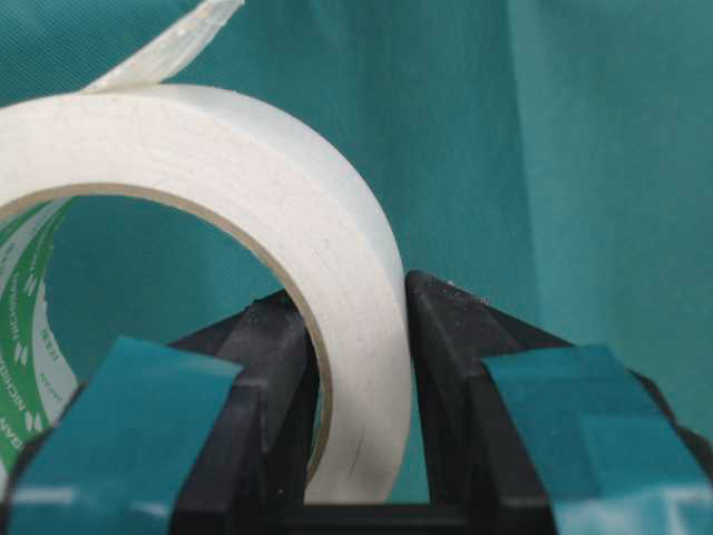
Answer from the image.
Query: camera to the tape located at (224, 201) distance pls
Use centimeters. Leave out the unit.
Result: 11.4
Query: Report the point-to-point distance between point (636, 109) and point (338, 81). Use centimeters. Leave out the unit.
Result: 10.6
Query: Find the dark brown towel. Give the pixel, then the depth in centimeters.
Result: not visible
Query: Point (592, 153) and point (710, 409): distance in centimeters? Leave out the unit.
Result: 10.7
